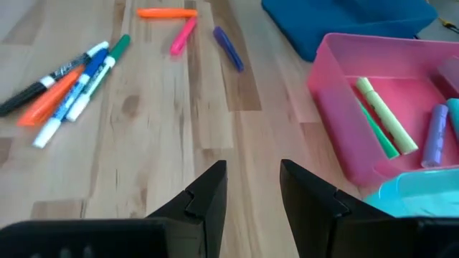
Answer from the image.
Q: Compared with the pink tray located at (399, 61), which side is the pink marker located at (177, 46) on in the image, left or right?
A: left
Q: Along the horizontal axis, is the gripper to the left of the orange marker located at (40, 111)? Reply YES or NO.
A: NO.
Q: Should the gripper translate right or left in the image frame to increase separation from the purple marker located at (435, 137)?
A: left
Q: quick one: does the blue marker located at (50, 128) move right or left to get to the purple marker located at (435, 137)?
A: right
